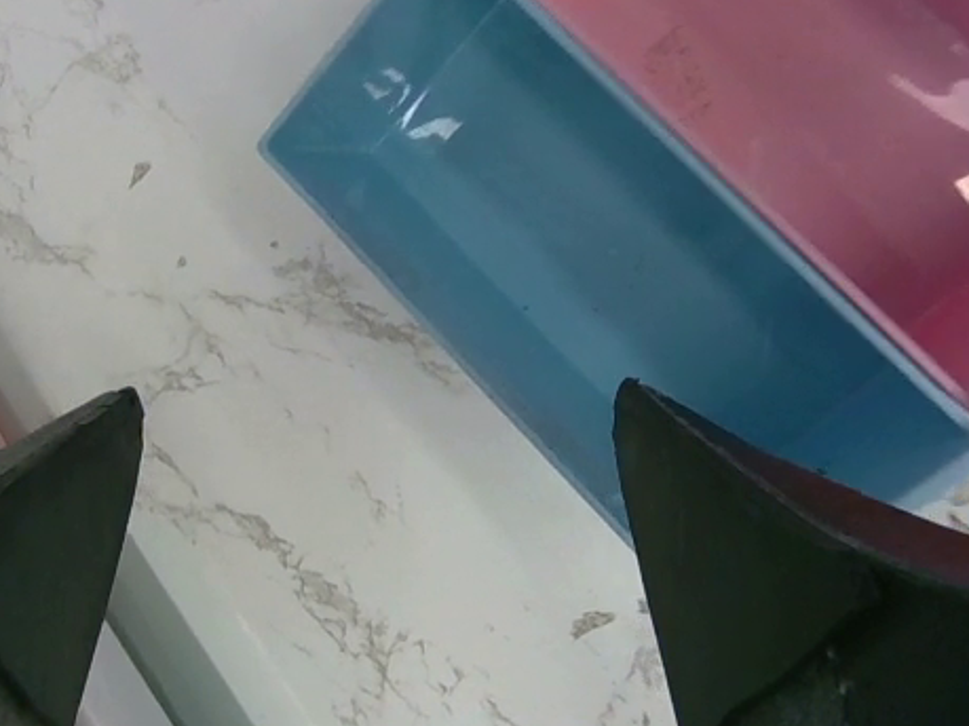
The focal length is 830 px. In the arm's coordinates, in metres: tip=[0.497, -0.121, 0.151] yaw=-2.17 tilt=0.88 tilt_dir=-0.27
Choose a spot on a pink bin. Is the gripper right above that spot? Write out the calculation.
Pink bin: at (794, 66)
Going straight down, the gripper lands at: (474, 357)
Error right in the picture ≈ 0.078 m
Error up in the picture ≈ 0.080 m
Picture right, in the arm's axes = (cos(yaw), sin(yaw)) = (cos(-2.17), sin(-2.17)) = (-0.564, -0.826)
Picture up, in the arm's axes = (-sin(yaw), cos(yaw)) = (0.826, -0.564)
Move = error right * picture right + error up * picture up = 0.078 * (-0.564, -0.826) + 0.080 * (0.826, -0.564) = (0.022, -0.110) m
Goal = tip + move = (0.497, -0.121) + (0.022, -0.110) = (0.519, -0.231) m
Distance to move = sqrt(0.022^2 + (-0.110)^2) = 0.112 m
Lined up (within 0.02 m)? 0.112 >= 0.02, so no
